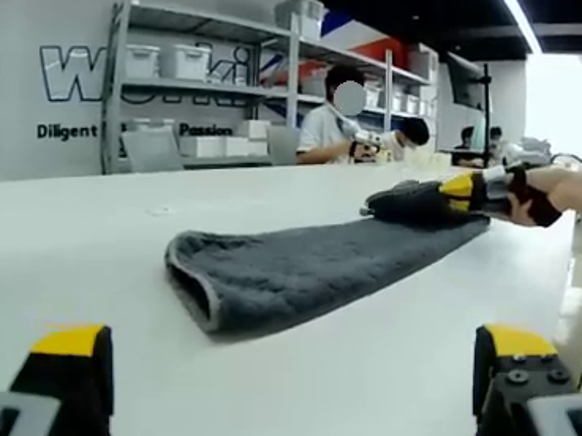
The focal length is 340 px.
<question>quick q: the point at (285, 46) under 480 centimeters from the cam?</question>
<answer>Yes.</answer>
<question>Which is nearer to us in this shot, the point at (263, 0) or the point at (468, 52)?</question>
<answer>The point at (263, 0).</answer>
<question>Roughly how far is the point at (538, 122) from the point at (263, 0) in the actual scene?</question>
<answer>Roughly 472 centimeters.</answer>
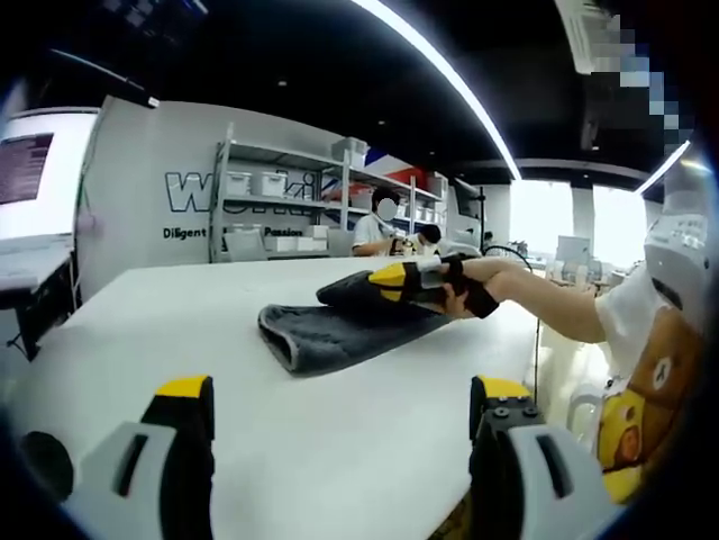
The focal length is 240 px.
<question>quick q: the point at (288, 438) under 24 centimeters from the cam?</question>
<answer>Yes.</answer>
<question>Which is nearer to us in this shot, the point at (424, 270) or the point at (317, 127)?</question>
<answer>The point at (424, 270).</answer>
<question>Roughly how far is the point at (424, 270) from the point at (497, 223) in the actual scene?</question>
<answer>Roughly 593 centimeters.</answer>
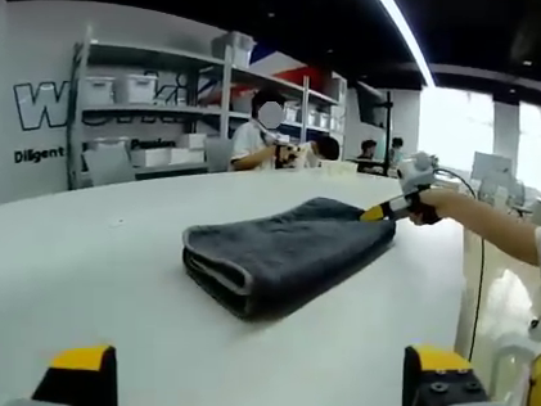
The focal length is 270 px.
<question>quick q: the point at (240, 342) under 40 centimeters from the cam?</question>
<answer>Yes.</answer>
<question>Which is nearer to us in this shot, the point at (215, 121) or the point at (84, 320)?</question>
<answer>The point at (84, 320).</answer>
<question>Roughly how far is the point at (469, 97) from the point at (215, 121) in the actual scene?</question>
<answer>Roughly 516 centimeters.</answer>
